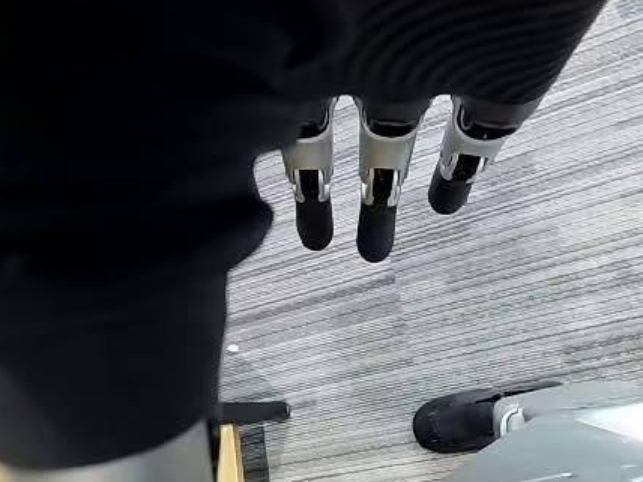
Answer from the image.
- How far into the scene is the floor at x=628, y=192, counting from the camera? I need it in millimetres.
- 511 millimetres
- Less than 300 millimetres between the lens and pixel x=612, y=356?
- no
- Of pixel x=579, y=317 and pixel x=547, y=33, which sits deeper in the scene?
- pixel x=579, y=317
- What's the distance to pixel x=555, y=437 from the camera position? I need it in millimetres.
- 187 millimetres
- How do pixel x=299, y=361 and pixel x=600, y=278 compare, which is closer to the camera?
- pixel x=600, y=278
